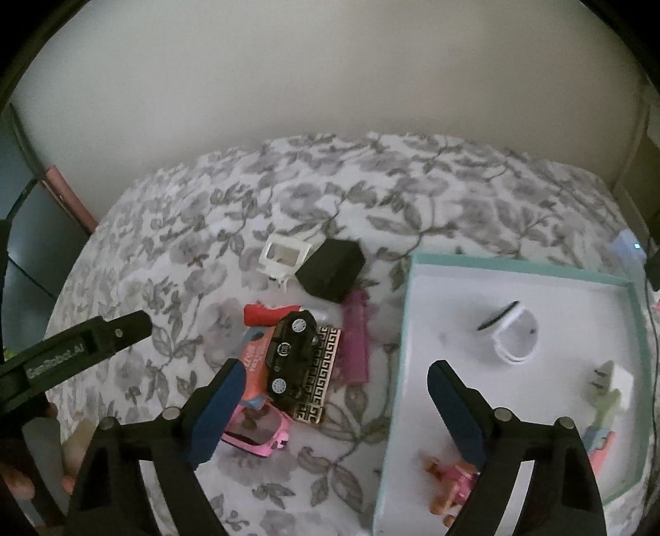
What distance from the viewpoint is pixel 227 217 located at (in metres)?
0.330

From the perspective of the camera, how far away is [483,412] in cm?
6.8

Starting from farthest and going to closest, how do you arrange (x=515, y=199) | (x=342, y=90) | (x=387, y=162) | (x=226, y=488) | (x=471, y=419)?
(x=342, y=90) > (x=387, y=162) > (x=515, y=199) > (x=226, y=488) > (x=471, y=419)

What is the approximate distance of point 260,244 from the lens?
28.7 cm

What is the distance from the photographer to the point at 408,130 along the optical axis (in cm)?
38.6

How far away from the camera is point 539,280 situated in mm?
188

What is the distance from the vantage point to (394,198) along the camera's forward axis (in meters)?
0.274

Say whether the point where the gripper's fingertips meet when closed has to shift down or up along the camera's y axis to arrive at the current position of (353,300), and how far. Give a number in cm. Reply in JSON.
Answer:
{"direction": "up", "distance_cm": 2.8}

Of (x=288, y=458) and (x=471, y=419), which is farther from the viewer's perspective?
(x=288, y=458)

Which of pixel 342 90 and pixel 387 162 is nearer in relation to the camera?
pixel 387 162

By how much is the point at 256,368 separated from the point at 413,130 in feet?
1.489

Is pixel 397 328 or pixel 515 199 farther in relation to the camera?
pixel 515 199

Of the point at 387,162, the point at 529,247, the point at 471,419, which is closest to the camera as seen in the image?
the point at 471,419

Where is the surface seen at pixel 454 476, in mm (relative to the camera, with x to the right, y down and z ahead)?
(78, 121, 118)

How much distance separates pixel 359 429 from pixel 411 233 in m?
0.193

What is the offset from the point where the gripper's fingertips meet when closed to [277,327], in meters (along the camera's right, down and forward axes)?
(-0.043, -0.010, 0.052)

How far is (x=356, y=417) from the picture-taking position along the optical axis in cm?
17.8

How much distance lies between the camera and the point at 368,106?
1.211ft

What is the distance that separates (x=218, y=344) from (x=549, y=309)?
1.076ft

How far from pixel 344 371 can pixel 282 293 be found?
101mm

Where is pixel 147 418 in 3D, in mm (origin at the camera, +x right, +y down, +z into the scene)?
(-210, 143, 200)

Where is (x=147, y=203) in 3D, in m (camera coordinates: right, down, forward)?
(-0.436, -0.203, 0.447)

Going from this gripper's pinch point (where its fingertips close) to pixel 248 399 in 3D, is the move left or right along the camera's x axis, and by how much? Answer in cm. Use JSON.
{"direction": "left", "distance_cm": 6.4}

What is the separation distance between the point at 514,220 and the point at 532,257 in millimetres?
50

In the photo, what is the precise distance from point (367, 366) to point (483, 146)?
39.1 centimetres

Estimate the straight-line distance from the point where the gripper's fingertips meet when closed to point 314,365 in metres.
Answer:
0.067

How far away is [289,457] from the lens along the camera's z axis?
0.555ft
